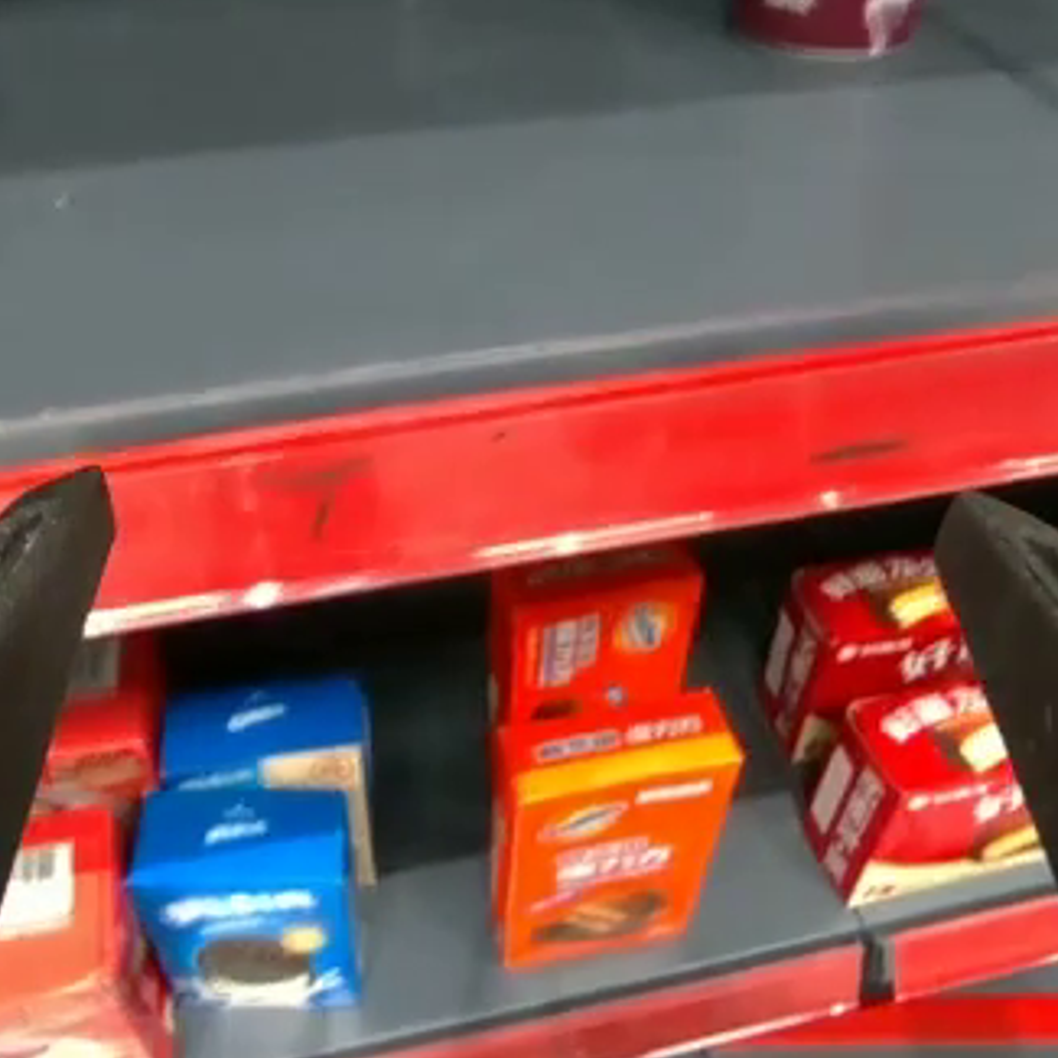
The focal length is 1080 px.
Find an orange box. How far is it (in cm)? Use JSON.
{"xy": [616, 779], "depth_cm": 44.3}
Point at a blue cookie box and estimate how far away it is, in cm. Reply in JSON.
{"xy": [239, 874], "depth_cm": 46.3}
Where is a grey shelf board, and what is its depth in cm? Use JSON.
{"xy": [190, 206], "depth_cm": 29.9}
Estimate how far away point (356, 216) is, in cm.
29.3
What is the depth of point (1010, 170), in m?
0.299
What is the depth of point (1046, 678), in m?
0.105
